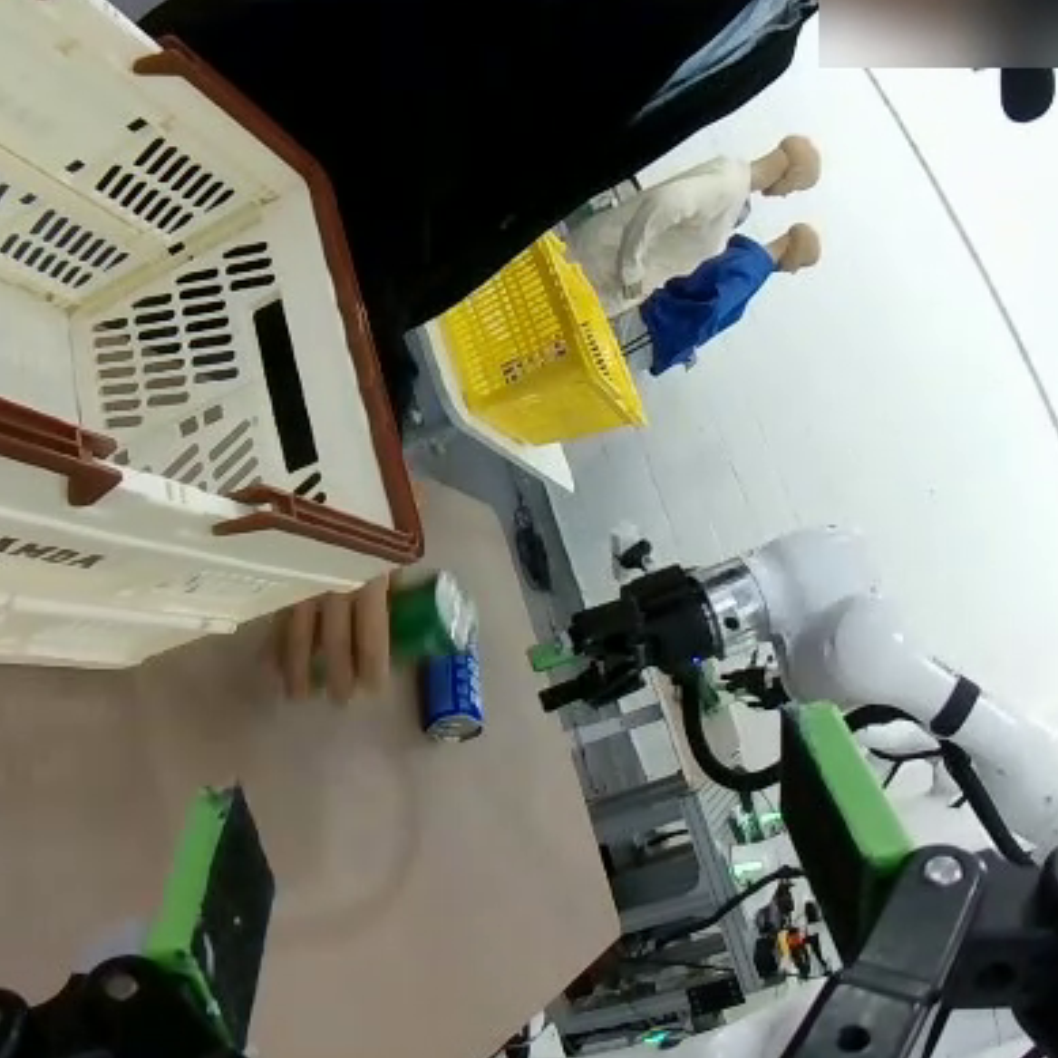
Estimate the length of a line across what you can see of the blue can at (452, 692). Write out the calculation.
True span ≈ 8.6 cm
Edges: (452, 651), (452, 741)
Span in the image = 741 − 651 = 90 px
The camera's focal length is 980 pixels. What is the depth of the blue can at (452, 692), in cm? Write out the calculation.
Distance = focal length × true span ÷ span in the image = 980 × 8.6 ÷ 90 = 93.6 cm
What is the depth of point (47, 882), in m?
0.43
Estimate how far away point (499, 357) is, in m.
1.42
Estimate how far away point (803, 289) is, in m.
4.47
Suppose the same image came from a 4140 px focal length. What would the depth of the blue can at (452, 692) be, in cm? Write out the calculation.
Distance = focal length × true span ÷ span in the image = 4140 × 8.6 ÷ 90 = 395.6 cm
